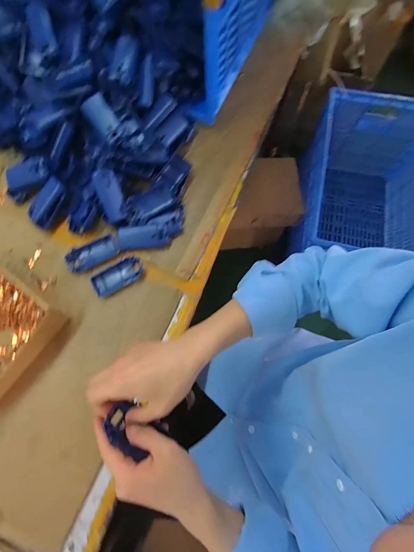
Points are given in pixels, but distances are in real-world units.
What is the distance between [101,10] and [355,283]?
2.022ft

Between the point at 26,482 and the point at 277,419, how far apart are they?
1.334 feet

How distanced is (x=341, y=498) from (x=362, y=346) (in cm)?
15.9

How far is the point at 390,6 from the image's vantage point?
44.53 inches

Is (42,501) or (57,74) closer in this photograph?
(42,501)

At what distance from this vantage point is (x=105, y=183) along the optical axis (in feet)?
1.66

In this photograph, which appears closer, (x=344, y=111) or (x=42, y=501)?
(x=42, y=501)

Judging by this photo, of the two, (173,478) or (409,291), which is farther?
(173,478)

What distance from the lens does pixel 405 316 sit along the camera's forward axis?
25.3 cm

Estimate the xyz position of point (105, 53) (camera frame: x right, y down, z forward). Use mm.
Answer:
(-187, -408, 505)

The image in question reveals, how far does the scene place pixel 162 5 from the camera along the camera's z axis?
472 millimetres

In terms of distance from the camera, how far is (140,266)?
51.7 centimetres

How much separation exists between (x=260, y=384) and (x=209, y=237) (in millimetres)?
286

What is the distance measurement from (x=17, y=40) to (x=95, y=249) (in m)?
0.42

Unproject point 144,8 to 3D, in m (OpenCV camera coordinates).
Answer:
(-0.108, -0.465, 0.480)

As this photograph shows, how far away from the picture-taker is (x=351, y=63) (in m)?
0.73

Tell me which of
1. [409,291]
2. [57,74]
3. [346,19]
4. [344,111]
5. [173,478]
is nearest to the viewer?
[409,291]

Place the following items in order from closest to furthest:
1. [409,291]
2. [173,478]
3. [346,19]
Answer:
[409,291] < [173,478] < [346,19]

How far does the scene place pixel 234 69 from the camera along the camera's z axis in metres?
0.60

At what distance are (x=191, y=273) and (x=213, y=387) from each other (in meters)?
0.26

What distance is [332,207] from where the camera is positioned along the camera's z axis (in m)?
1.34

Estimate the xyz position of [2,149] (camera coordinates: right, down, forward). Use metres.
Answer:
(-0.432, -0.267, 0.582)

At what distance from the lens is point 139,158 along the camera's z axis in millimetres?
514
